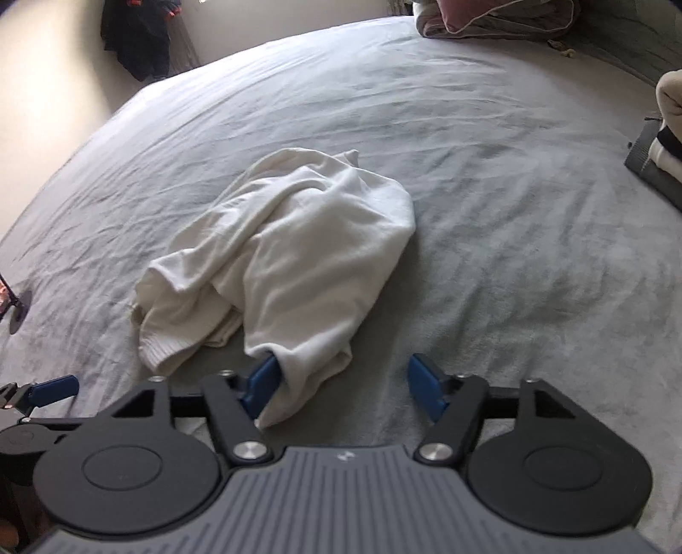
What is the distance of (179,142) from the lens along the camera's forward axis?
1.562ft

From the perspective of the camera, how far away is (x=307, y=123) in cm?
37.5

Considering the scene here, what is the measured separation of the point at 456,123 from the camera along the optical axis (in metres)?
0.303

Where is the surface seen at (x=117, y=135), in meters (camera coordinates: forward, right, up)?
(0.761, -0.741, 0.486)

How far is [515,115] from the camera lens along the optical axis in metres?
0.296

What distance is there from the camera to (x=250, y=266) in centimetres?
18.0

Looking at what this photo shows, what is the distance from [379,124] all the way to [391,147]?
5.9 centimetres

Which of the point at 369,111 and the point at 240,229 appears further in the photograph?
the point at 369,111

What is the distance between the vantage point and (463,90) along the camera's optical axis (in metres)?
0.356

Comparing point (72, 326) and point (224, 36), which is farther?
point (224, 36)

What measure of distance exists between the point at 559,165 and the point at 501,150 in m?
0.060

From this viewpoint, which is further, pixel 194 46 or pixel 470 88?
pixel 194 46

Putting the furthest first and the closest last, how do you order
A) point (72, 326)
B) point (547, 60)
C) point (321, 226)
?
point (547, 60) → point (72, 326) → point (321, 226)

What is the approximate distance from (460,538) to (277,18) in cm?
263.4

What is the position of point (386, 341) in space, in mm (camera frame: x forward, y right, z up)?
(170, 24, -32)

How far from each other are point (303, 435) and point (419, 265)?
12.1 centimetres

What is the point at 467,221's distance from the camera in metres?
0.211

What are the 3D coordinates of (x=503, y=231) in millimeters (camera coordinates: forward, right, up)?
(200, 112, 37)

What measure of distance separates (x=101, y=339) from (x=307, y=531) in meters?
0.286

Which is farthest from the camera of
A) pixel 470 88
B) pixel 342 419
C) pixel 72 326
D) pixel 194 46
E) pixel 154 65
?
pixel 194 46

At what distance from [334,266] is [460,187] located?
0.140m

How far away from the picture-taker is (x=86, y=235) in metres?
0.363

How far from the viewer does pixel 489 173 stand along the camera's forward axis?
24.2 cm
